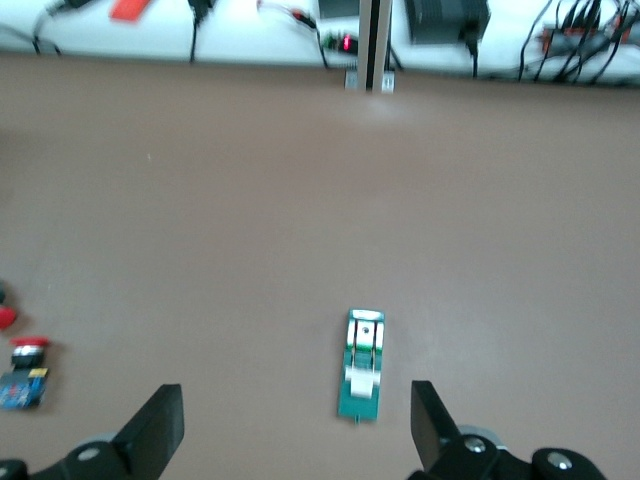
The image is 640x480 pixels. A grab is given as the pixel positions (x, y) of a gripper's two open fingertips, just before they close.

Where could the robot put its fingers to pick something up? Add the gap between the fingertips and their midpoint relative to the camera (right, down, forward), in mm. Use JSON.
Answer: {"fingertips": [[335, 360], [388, 367]], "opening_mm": 61, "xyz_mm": [44, 136, 441]}

